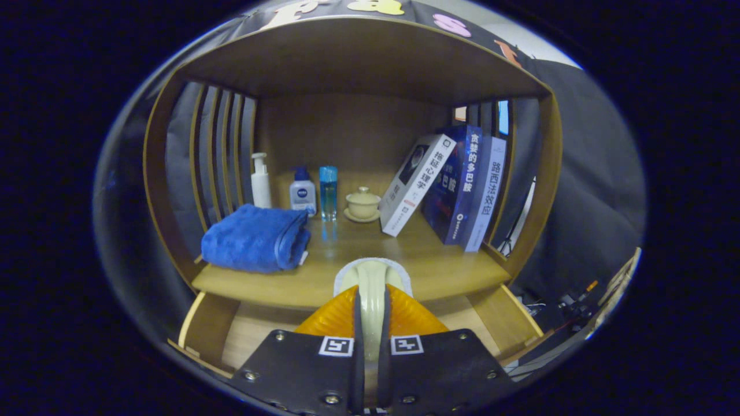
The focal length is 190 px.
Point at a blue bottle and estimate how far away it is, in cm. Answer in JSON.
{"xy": [328, 192], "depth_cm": 41.1}
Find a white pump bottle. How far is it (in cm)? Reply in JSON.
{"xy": [261, 182], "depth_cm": 36.8}
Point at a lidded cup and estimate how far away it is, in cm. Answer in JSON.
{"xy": [363, 205], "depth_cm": 40.6}
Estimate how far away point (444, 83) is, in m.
0.26
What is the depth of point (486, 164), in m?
0.27
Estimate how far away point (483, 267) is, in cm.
28.5
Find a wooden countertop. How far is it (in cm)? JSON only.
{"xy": [445, 268], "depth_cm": 28.7}
